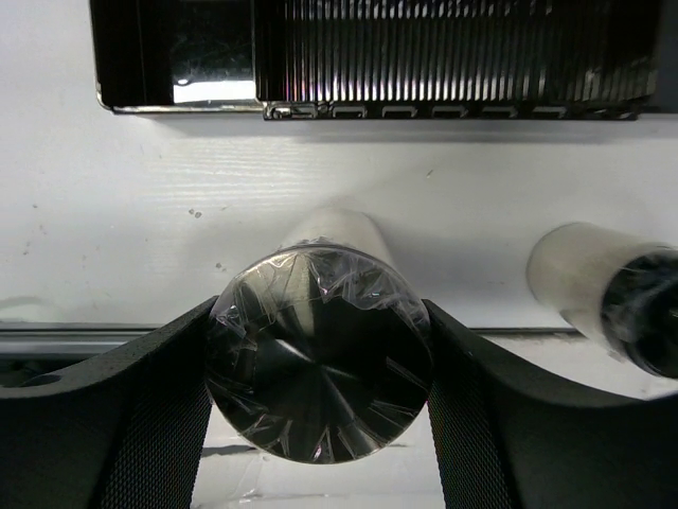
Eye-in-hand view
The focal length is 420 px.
Operator: Find a black tray. Give the pixel, then the depth in inches.
Robot: (445, 54), 10 inches
